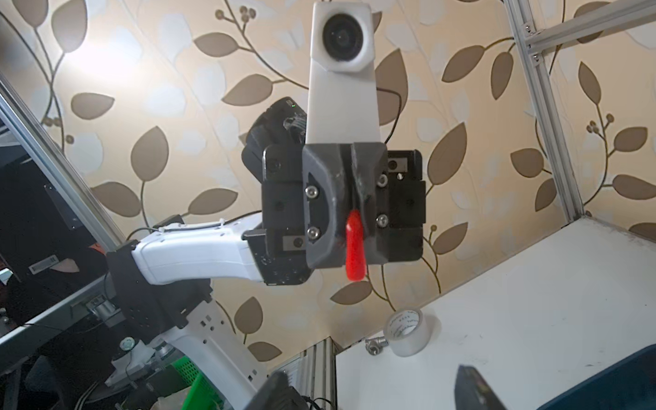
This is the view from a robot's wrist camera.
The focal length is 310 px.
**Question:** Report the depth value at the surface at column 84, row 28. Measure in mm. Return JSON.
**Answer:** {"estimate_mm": 701}

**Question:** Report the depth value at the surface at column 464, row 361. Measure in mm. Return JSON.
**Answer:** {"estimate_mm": 553}

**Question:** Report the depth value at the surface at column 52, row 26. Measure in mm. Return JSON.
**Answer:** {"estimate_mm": 702}

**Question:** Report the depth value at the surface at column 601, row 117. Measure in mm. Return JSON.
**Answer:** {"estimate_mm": 573}

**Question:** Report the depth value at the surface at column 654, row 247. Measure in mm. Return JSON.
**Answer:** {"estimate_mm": 515}

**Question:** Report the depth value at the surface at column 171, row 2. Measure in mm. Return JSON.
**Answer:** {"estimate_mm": 685}

